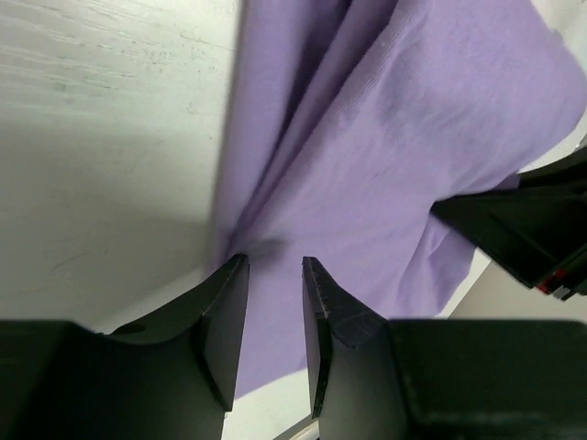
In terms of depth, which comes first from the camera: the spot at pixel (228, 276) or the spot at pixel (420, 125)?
The spot at pixel (228, 276).

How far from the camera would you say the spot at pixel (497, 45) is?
Around 16.0 cm.

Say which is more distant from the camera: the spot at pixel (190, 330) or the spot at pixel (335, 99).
The spot at pixel (335, 99).

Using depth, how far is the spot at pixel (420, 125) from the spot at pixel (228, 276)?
Around 11.4 cm.

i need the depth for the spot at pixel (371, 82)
Around 12.5 cm.

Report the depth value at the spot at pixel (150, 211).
Around 12.0 cm.

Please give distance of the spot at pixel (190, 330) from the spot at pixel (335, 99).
Around 9.4 cm.

